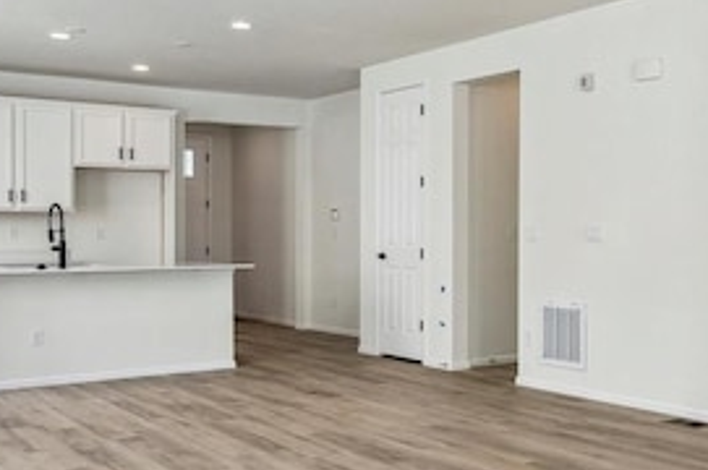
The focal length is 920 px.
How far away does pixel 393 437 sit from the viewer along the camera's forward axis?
532 cm

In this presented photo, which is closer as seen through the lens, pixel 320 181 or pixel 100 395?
pixel 100 395

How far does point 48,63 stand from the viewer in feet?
30.0

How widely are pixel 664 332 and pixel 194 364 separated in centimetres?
401

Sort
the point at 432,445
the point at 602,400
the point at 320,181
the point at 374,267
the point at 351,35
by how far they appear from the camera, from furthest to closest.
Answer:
the point at 320,181, the point at 374,267, the point at 351,35, the point at 602,400, the point at 432,445

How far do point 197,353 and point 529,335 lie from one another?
2821 millimetres

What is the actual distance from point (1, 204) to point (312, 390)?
386 centimetres

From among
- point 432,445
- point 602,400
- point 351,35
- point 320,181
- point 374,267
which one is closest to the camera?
point 432,445

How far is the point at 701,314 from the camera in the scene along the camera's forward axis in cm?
541

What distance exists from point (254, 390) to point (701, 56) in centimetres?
395

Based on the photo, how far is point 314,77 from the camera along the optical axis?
9444mm

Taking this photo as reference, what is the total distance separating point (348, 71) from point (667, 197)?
4.22 metres

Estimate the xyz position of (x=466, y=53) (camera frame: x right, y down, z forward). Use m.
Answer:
(0.93, -1.49, 7.52)

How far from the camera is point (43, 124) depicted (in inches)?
364

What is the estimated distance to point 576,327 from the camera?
21.1 ft

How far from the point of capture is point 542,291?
6.77 m

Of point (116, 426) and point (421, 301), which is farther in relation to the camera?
point (421, 301)

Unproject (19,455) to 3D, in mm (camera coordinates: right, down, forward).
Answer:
(-1705, 1153, 5170)

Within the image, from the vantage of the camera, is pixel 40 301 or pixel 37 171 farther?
pixel 37 171

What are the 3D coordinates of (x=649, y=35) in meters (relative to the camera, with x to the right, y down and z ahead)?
(1.92, -1.30, 5.79)

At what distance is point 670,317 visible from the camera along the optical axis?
564cm

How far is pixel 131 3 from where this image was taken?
6.56 m

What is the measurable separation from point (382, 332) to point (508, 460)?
4054 millimetres
